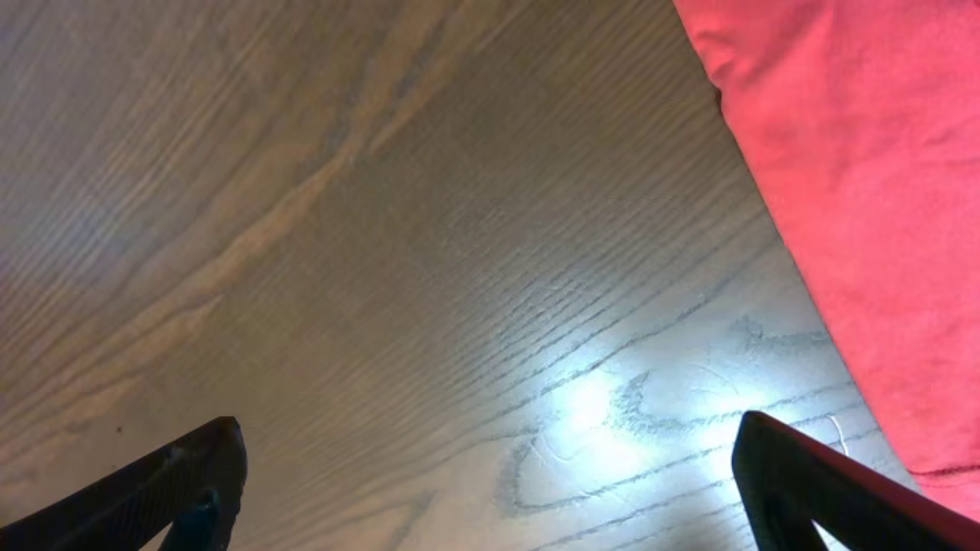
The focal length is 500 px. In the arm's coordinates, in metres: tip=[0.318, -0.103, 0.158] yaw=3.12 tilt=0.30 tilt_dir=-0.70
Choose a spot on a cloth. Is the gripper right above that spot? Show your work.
Cloth: pixel (846, 75)
Going straight down, the gripper lands at: (564, 263)
Offset right in the image ≈ 0.111 m
Offset up in the image ≈ 0.087 m
Image right, in the arm's axes = (cos(yaw), sin(yaw)) = (cos(3.12), sin(3.12)) = (-1.000, 0.022)
Image up, in the arm's axes = (-sin(yaw), cos(yaw)) = (-0.022, -1.000)
Move = offset right × image right + offset up × image up = 0.111 × (-1.000, 0.022) + 0.087 × (-0.022, -1.000) = (-0.113, -0.085) m
Target = tip + move = (0.318, -0.103) + (-0.113, -0.085) = (0.205, -0.188) m
Distance to move = √((-0.113)² + (-0.085)²) = 0.141 m
Lined up (within 0.02 m)? 0.141 ≥ 0.02, so no
